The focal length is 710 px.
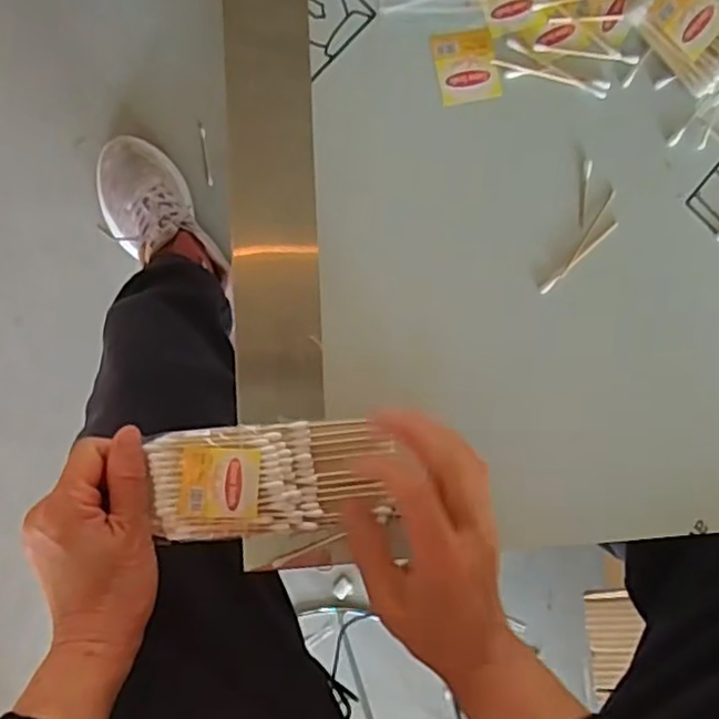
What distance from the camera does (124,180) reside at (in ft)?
2.675

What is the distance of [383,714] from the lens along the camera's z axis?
68.8cm

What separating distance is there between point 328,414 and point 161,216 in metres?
0.452

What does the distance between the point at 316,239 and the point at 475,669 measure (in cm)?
25.5

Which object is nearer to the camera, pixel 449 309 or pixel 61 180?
pixel 449 309

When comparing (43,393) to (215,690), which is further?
(43,393)

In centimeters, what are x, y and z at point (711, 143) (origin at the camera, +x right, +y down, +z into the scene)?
(23.0, -14.1, 46.2)

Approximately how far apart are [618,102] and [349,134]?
17.6 centimetres

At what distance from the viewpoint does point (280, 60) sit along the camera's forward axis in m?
0.427

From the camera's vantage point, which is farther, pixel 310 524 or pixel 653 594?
pixel 653 594

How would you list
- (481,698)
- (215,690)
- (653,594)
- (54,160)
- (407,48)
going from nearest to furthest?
(481,698) < (215,690) < (407,48) < (653,594) < (54,160)

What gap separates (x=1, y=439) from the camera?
2.802 feet

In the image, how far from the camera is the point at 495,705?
353mm

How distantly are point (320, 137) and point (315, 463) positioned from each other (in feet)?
0.647

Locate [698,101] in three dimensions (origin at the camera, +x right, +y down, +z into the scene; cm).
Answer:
(21.8, -16.6, 45.5)

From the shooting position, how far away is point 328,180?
43.3 cm

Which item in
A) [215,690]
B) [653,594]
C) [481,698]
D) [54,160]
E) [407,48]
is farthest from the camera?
[54,160]

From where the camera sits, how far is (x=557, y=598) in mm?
902

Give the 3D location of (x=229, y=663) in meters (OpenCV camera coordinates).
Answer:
(-0.075, 0.176, 0.410)

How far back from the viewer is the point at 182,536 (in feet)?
1.314

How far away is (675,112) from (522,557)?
0.623m

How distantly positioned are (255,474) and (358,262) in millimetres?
141

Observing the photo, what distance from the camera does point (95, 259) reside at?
2.856 ft
